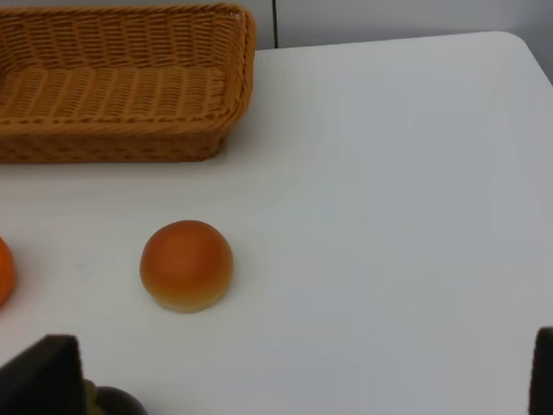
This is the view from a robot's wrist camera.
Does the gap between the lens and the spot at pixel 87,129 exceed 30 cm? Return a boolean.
true
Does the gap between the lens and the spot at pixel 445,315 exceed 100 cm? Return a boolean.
false
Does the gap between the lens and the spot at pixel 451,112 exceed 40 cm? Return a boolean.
true
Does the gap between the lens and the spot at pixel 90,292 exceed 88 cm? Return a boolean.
false
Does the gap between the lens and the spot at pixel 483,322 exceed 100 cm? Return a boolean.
false
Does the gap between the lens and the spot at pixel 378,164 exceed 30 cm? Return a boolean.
true
